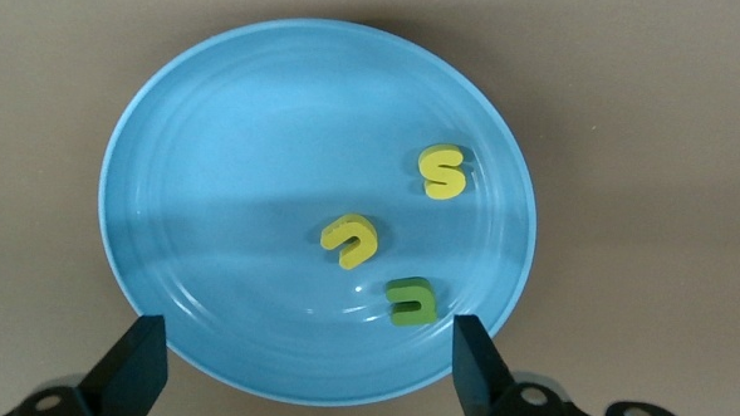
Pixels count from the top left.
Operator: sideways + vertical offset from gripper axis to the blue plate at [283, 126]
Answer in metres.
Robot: Left: 0.016 m, up: 0.064 m
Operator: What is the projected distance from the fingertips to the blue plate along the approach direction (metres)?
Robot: 0.064 m
